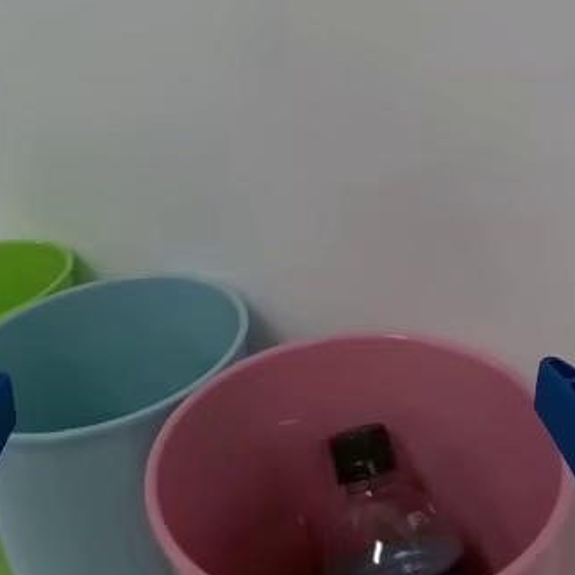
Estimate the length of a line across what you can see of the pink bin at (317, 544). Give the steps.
True span ~ 13.2 cm
Endpoints: (159, 544), (558, 544)
Span in the image = 558 - 159 = 399 px
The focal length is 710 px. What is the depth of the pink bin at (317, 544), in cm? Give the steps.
Depth = focal length * true span / span in the image = 710 * 13.2 / 399 = 23.5 cm
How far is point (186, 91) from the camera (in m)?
0.40
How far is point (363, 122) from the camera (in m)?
0.33
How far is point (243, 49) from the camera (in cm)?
36.4
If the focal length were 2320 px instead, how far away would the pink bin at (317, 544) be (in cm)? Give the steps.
Depth = focal length * true span / span in the image = 2320 * 13.2 / 399 = 76.8 cm
